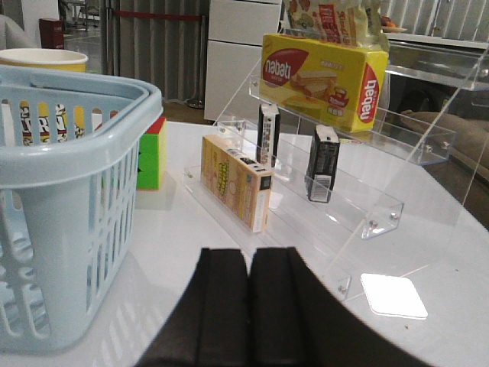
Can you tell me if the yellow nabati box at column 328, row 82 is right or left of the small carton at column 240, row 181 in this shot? Right.
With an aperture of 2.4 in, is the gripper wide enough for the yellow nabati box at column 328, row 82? No.
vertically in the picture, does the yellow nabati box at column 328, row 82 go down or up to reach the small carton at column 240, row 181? Down.
